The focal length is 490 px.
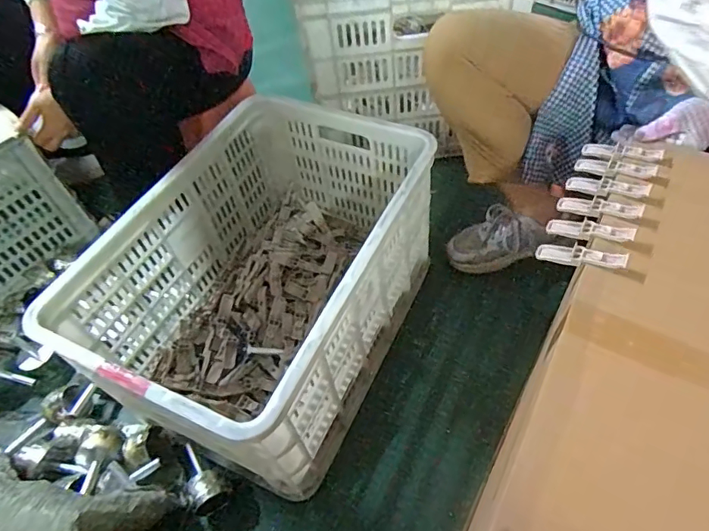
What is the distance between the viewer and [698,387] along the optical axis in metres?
0.449

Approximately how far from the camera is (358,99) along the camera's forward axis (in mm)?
1068

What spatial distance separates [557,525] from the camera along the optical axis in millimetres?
390

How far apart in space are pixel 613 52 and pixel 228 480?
895mm

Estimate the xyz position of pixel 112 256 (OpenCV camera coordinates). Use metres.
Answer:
(-0.343, -0.013, 0.723)

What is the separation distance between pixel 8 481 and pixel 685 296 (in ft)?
2.925

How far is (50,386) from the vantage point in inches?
37.21

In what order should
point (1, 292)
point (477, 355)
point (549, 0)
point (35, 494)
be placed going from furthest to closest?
1. point (549, 0)
2. point (1, 292)
3. point (477, 355)
4. point (35, 494)

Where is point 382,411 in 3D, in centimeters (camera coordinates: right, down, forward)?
(4.8, 24.8, 83.0)

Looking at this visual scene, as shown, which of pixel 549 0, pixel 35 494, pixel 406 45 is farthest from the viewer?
pixel 549 0

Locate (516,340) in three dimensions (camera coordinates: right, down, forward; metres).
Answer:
(0.291, 0.135, 0.863)

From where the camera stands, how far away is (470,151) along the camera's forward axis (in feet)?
2.842

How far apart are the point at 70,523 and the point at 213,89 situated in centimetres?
79.1

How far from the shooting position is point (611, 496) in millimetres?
398

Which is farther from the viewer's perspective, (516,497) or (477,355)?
(477,355)

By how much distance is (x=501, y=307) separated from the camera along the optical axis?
2.992 ft

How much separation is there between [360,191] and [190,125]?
387 mm

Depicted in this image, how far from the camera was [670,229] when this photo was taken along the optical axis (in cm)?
56.6

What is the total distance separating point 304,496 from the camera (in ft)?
2.465

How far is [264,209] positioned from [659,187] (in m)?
0.716

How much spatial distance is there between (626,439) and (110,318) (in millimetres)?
701

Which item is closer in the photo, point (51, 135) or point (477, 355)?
point (477, 355)
